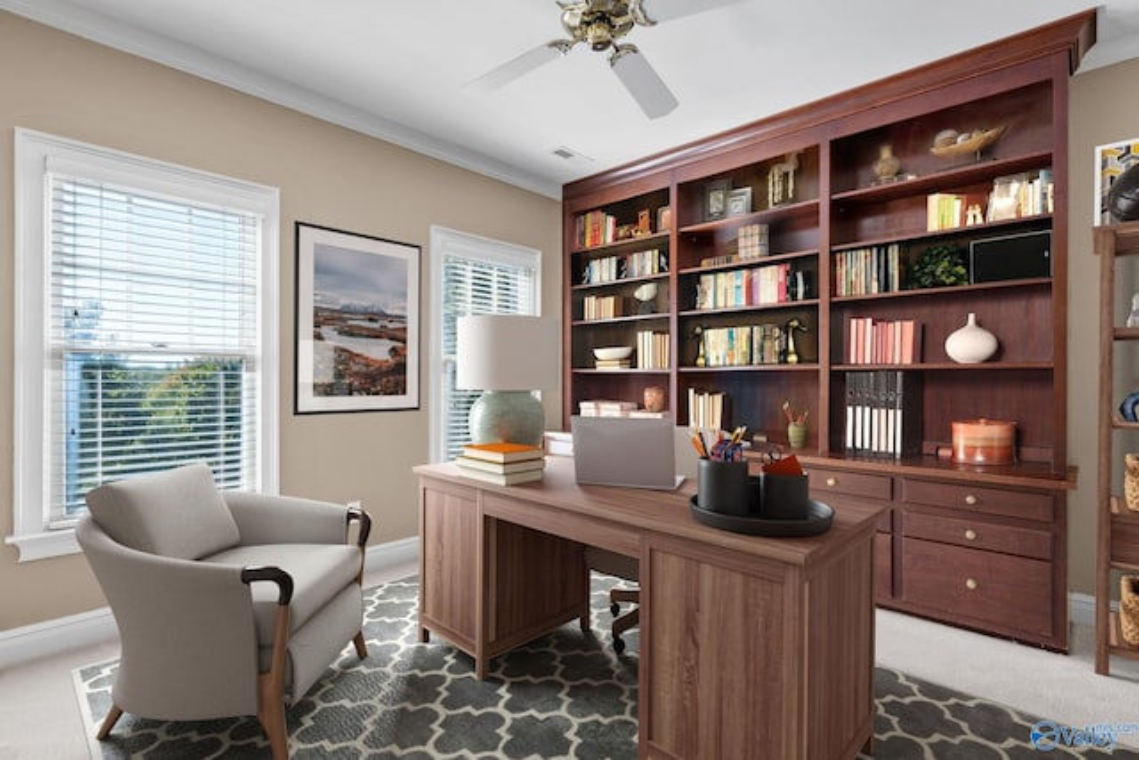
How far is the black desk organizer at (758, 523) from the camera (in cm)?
151.5
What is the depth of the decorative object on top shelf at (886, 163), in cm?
332.0
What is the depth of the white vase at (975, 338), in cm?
298.6
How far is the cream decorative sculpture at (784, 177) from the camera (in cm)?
375.8
